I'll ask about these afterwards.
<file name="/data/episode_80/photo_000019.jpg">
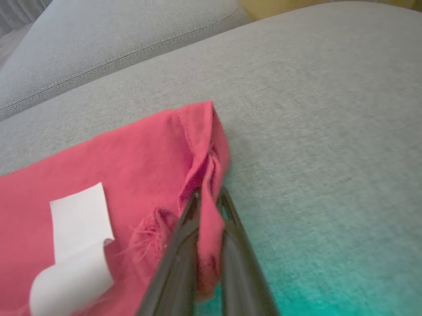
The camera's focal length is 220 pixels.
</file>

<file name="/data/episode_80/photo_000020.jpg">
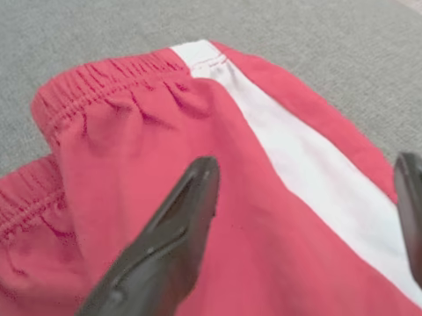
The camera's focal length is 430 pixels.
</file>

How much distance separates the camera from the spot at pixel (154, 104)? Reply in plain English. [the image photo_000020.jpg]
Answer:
Estimated at 156 mm.
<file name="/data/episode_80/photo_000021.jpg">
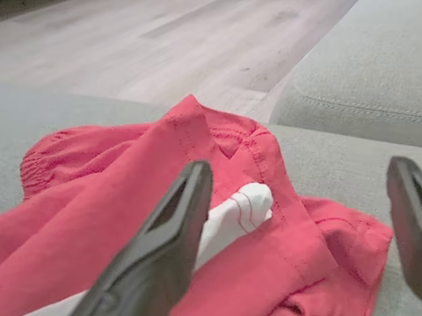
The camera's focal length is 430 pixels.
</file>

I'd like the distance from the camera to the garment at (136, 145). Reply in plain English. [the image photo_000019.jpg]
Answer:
The garment at (136, 145) sits about 116 mm away.
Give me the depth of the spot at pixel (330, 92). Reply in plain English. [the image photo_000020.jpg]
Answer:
It's about 220 mm away.
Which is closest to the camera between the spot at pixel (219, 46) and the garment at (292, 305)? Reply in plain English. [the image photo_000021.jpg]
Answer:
That would be the garment at (292, 305).
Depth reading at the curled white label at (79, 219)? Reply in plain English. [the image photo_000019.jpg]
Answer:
Looks like 100 mm.
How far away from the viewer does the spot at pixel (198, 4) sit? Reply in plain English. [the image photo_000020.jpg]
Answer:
I'd say 282 mm.
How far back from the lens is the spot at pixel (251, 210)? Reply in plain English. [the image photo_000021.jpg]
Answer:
Looks like 202 mm.
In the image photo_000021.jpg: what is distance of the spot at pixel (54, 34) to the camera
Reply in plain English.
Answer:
Around 1974 mm.
